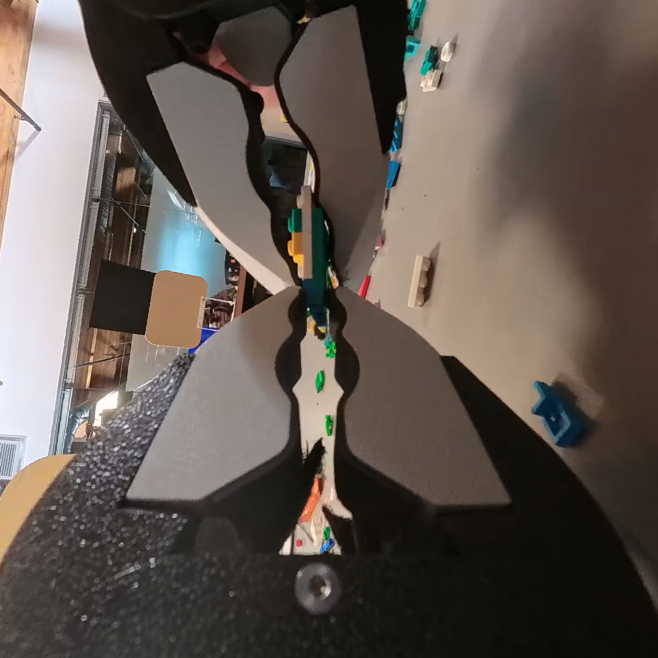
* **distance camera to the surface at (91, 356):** 388.9 cm
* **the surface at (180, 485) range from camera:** 6.5 cm
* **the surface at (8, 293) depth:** 343.8 cm
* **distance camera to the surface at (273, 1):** 11.0 cm
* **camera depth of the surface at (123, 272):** 161.2 cm
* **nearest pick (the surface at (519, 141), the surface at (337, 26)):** The surface at (337, 26)
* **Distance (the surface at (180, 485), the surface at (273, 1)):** 13.1 cm
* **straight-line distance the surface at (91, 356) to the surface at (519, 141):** 454.3 cm
